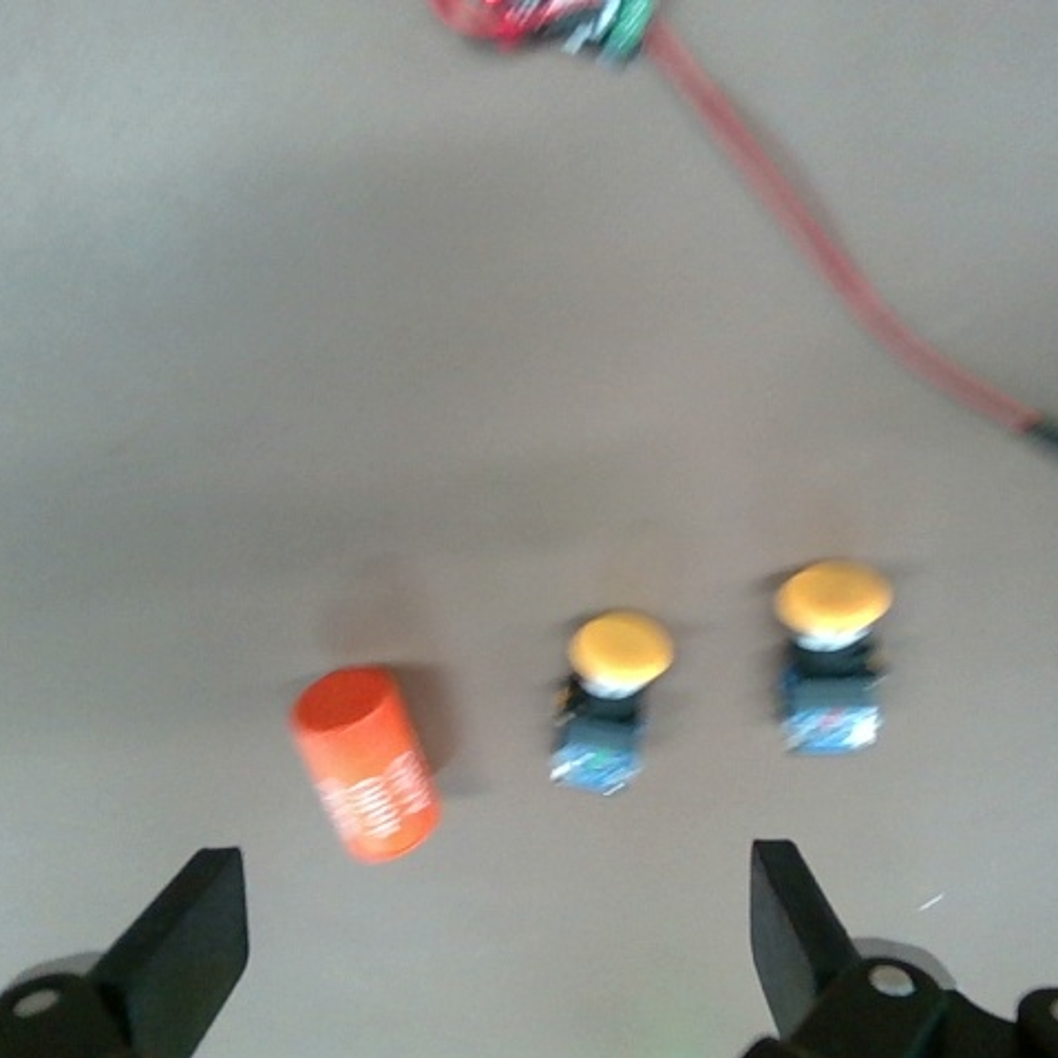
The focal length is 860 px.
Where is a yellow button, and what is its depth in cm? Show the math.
Pixel: (831, 597)
Edge pixels: (776, 598), (891, 598)
Apparent size = 891 - 776 = 115 px
Physical size ≈ 4.3 cm
Depth = focal length × physical size / apparent size = 860 × 4.3 / 115 = 32.2 cm
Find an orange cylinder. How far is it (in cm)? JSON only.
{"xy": [352, 727], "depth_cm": 36.5}
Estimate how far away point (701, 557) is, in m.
0.353
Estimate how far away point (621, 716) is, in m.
0.367
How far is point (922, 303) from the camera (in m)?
0.294
